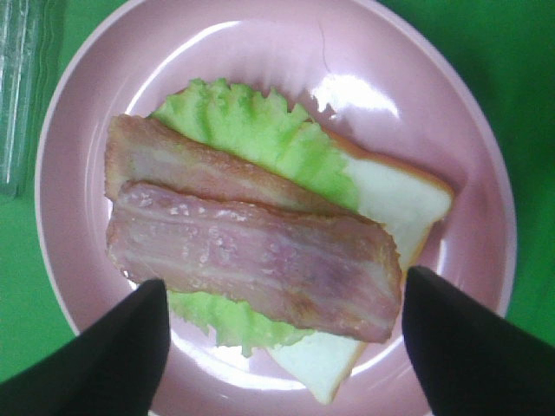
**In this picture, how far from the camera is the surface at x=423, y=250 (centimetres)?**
18.5 cm

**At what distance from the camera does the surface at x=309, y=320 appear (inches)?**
6.5 in

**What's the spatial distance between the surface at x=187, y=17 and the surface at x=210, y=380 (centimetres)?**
17.6 cm

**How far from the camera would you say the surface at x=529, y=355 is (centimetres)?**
7.5 cm

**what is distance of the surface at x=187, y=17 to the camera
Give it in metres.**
0.188 m

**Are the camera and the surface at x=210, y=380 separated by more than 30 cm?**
No

